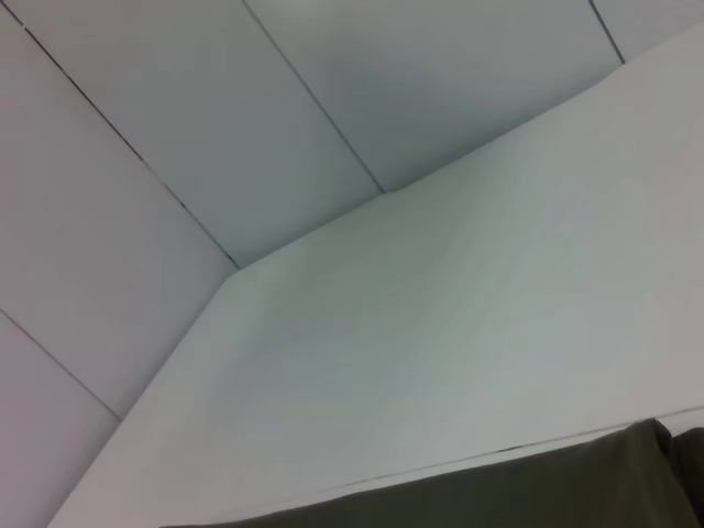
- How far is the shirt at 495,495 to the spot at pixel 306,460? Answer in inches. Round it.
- Roughly 9 in in a straight line.
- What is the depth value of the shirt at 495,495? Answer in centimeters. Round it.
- 42 cm.
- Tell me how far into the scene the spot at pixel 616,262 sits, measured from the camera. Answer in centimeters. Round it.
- Maybe 54 cm.
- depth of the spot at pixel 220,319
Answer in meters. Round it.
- The depth is 1.11 m.
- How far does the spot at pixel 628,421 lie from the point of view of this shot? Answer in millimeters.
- I'd estimate 409 mm.
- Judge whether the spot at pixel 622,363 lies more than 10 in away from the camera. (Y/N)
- Y.
